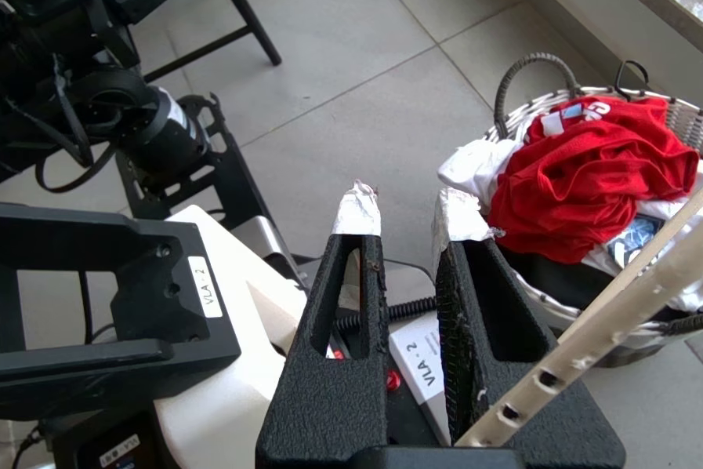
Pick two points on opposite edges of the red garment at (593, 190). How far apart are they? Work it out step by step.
Actual size ≈ 15.7 cm
Opposite edges: (547, 116), (619, 232)
Apparent size = √((619 − 547)² + (232 − 116)²) = 137 px
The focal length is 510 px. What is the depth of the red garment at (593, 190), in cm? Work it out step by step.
Depth = focal length × actual size ÷ apparent size = 510 × 15.7 ÷ 137 = 58.4 cm
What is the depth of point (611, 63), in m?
1.059
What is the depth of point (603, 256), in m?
0.609
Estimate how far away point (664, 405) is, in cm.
82.4
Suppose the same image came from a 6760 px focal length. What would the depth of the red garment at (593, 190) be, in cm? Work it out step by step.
Depth = focal length × actual size ÷ apparent size = 6760 × 15.7 ÷ 137 = 774.7 cm
